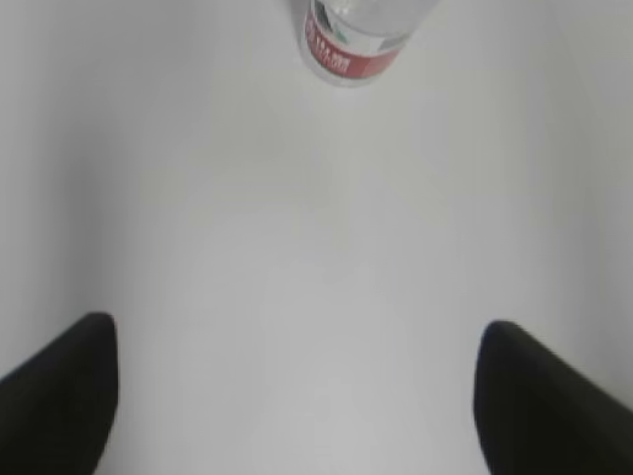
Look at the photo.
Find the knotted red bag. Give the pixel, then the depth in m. not in view
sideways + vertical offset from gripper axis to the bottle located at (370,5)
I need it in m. right: 0.033 m, then up: 0.050 m
